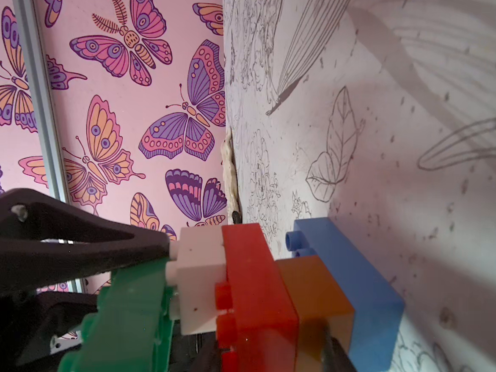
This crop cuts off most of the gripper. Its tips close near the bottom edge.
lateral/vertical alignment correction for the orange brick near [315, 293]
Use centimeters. Right 1.5 cm; up 1.4 cm
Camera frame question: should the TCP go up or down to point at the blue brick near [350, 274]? Up
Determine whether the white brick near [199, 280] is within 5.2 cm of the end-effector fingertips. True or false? True
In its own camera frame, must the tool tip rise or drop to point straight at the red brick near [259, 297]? Up
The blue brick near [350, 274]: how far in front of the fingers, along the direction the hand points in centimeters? Approx. 2.3 cm
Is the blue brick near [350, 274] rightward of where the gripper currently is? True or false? True
